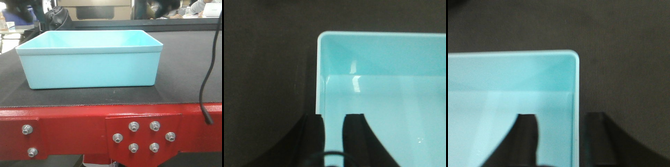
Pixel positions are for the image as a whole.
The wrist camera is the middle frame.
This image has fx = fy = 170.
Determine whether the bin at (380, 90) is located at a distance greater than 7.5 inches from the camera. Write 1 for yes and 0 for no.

1

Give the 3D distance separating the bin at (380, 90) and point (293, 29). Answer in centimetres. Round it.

21 centimetres

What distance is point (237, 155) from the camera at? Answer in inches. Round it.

10 inches

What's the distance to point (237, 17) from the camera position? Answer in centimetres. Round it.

36 centimetres

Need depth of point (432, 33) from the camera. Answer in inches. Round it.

14 inches

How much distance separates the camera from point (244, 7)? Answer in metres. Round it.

0.37 metres

